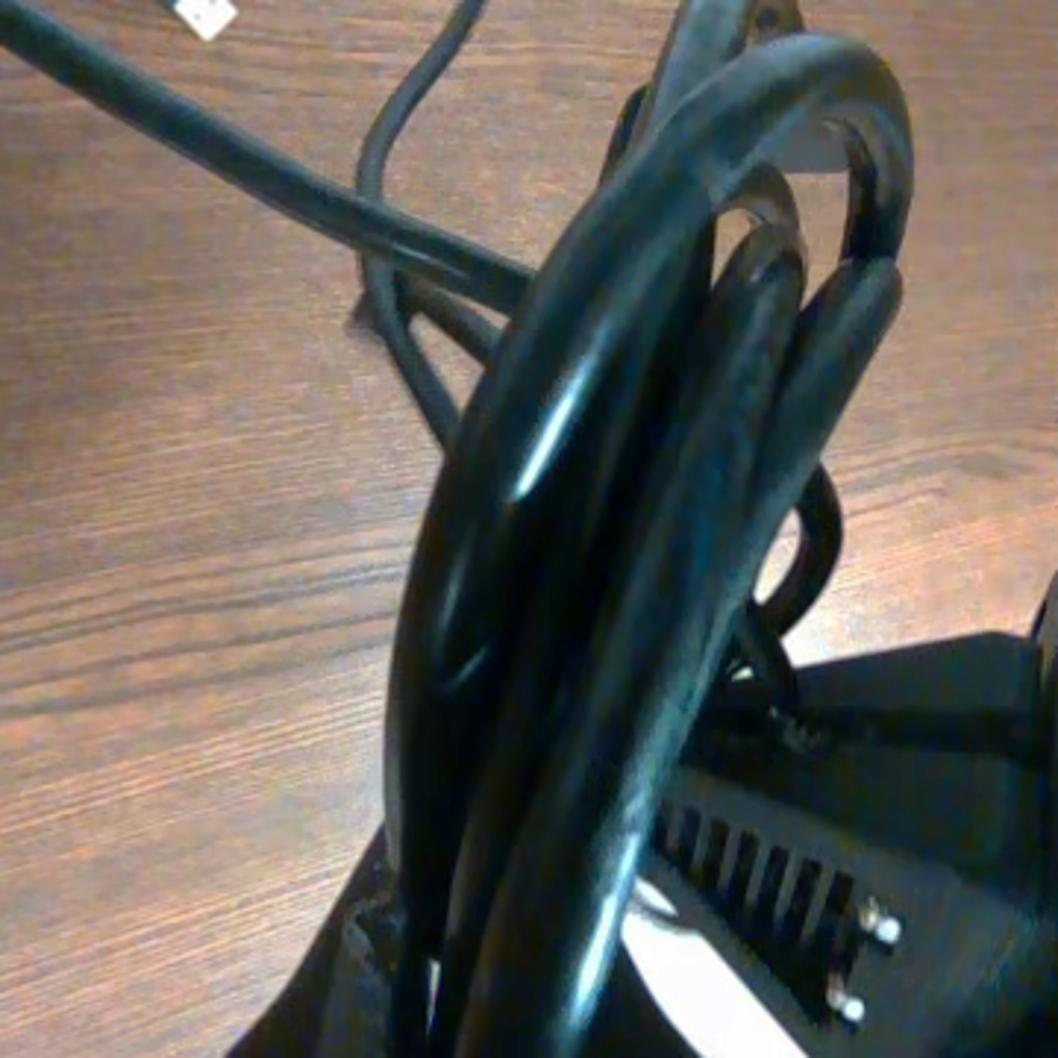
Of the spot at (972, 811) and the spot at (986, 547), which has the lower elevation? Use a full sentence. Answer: Of the spot at (972, 811) and the spot at (986, 547), the spot at (986, 547) is lower.
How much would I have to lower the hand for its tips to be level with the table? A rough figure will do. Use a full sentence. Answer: To bring its tips level with the table, the hand must descend 202 millimetres.
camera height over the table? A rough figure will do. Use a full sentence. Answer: The lens's height over the table is 285 millimetres.
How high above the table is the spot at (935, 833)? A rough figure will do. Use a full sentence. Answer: The spot at (935, 833) is 204 millimetres above the table.
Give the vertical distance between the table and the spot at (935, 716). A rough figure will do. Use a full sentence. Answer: The spot at (935, 716) is 194 millimetres above the table.
